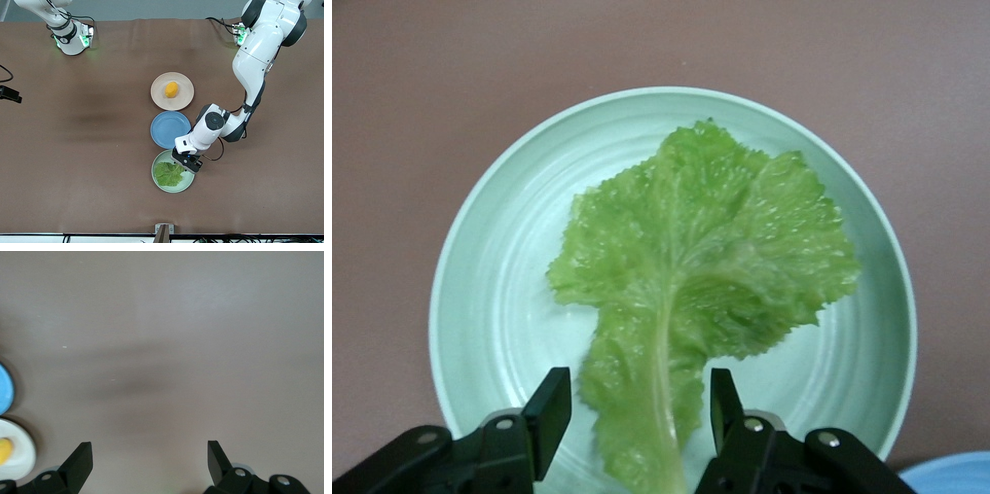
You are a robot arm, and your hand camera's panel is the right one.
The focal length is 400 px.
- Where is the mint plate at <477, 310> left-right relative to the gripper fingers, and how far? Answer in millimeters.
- left 68 millimeters
